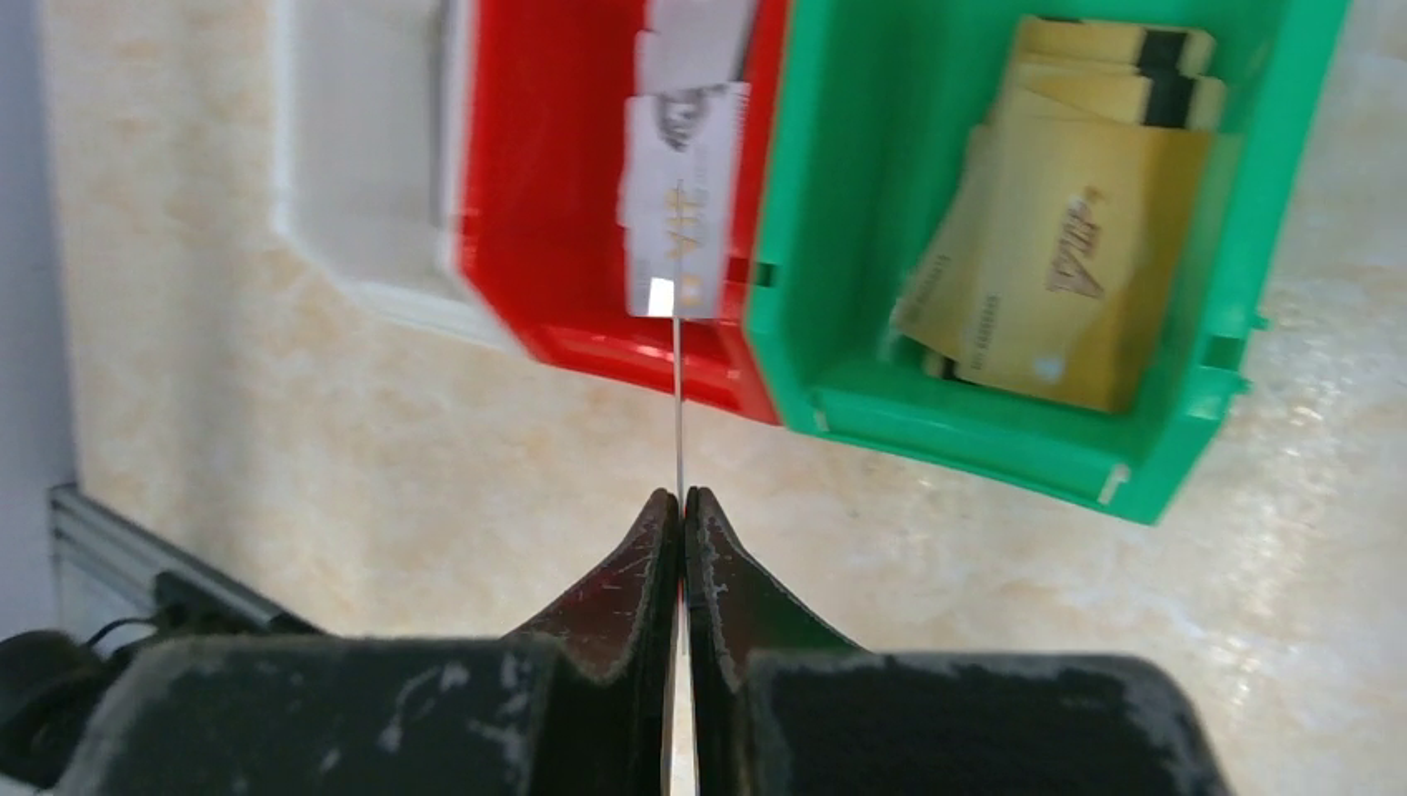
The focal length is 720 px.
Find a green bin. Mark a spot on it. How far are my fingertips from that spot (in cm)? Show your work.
Where the fingertips would meet: pixel (684, 502), depth ≈ 14.9 cm
Green bin: pixel (896, 62), depth ≈ 24.3 cm
Ahead = object depth − fingertip depth = 24.3 − 14.9 = 9.4 cm
Right of the fingertips ≈ 7.0 cm
Down from the fingertips ≈ -13.6 cm
Straight-line distance = √(ahead² + right² + down²) = √(9.4² + 7.0² + (-13.6)²) = 18.0 cm
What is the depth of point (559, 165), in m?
0.285
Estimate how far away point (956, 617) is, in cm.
27.1
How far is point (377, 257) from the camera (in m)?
0.355
